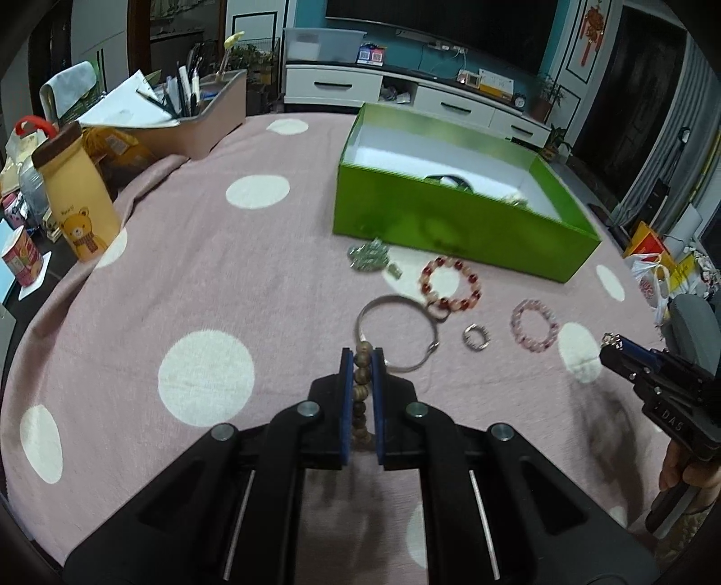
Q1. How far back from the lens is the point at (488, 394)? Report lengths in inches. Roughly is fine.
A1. about 7 in

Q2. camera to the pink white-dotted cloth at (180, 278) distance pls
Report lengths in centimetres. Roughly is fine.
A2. about 19 cm

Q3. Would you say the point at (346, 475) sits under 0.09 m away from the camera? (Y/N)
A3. N

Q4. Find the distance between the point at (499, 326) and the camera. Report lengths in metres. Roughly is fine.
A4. about 0.21 m

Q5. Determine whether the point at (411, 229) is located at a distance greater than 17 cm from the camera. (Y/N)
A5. Y

